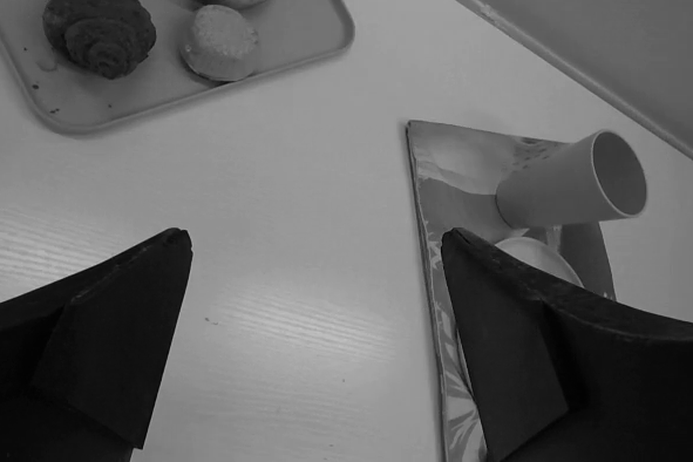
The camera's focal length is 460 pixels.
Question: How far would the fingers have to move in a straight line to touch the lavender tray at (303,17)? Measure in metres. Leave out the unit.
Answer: 0.357

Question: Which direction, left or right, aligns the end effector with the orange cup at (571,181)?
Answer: right

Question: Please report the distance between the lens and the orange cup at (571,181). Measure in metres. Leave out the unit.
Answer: 0.424

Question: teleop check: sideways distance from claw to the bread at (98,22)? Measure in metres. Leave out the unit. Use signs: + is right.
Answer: -0.149

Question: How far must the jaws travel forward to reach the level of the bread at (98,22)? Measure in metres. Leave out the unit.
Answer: 0.194

